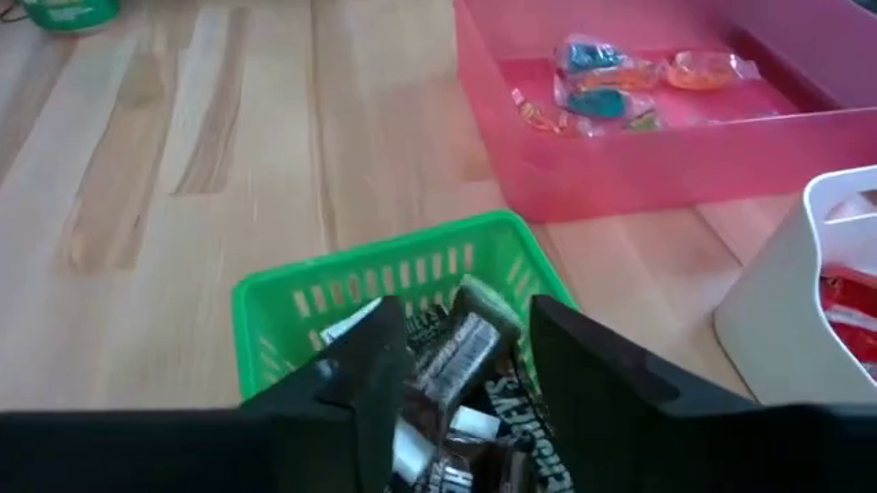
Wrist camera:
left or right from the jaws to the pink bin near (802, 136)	Right.
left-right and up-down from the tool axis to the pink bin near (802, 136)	Right: 17.7 centimetres; up: 2.8 centimetres.
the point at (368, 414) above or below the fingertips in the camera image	Below.
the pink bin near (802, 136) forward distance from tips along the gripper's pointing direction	13.6 centimetres.
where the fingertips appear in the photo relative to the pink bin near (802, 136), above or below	Below.
